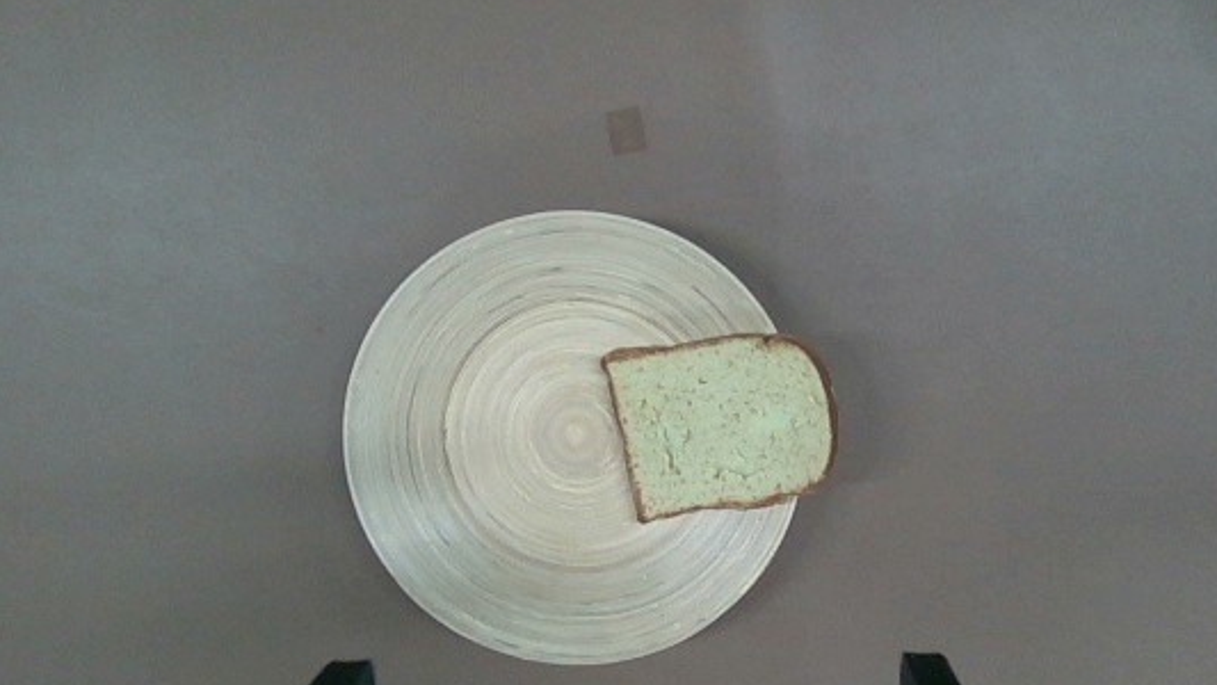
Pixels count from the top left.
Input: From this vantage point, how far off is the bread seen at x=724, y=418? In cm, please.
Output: About 56.2 cm.
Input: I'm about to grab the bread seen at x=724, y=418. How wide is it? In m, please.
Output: Maybe 0.141 m.
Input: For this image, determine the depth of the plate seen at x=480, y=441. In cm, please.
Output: Looks like 60.5 cm.
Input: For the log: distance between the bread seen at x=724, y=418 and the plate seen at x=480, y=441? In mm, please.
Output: roughly 172 mm
